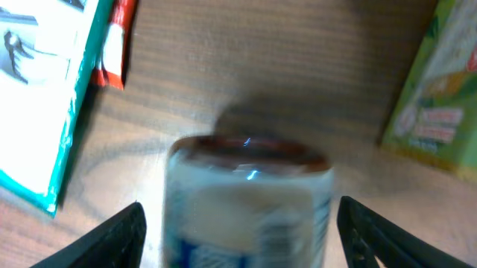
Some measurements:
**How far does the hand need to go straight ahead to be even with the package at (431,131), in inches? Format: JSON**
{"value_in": 0.3}

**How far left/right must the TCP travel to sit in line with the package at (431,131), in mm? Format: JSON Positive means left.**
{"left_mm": -71}

